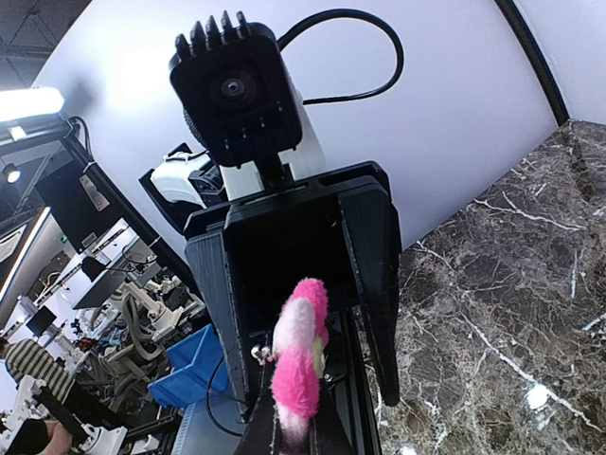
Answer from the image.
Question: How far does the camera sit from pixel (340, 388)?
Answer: about 49.3 centimeters

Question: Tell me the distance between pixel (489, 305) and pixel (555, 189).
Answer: about 27.7 centimeters

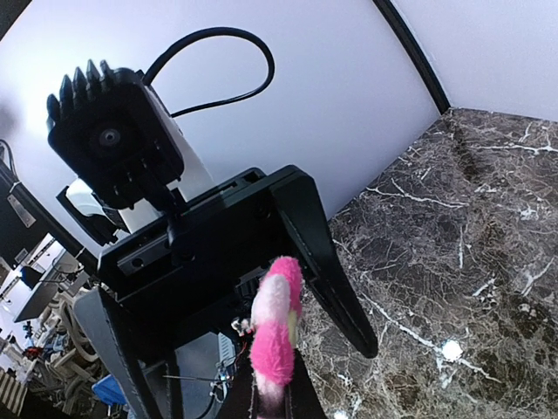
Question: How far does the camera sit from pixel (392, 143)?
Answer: about 73.7 centimeters

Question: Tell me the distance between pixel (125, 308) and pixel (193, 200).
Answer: about 6.9 centimeters

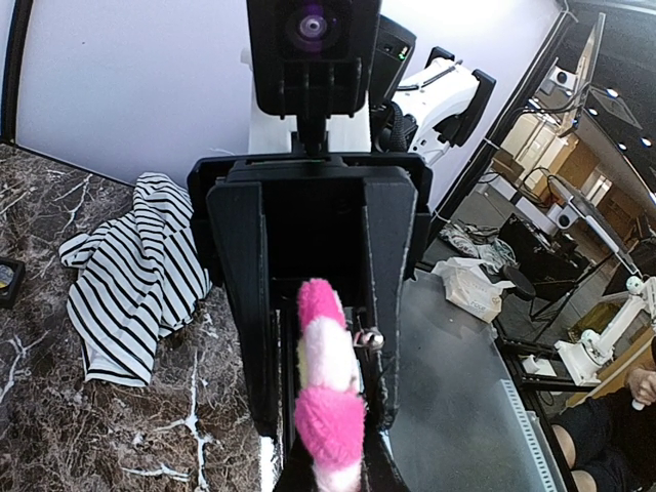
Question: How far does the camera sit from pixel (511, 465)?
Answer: about 47.4 centimeters

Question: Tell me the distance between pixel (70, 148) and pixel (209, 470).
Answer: about 67.8 centimeters

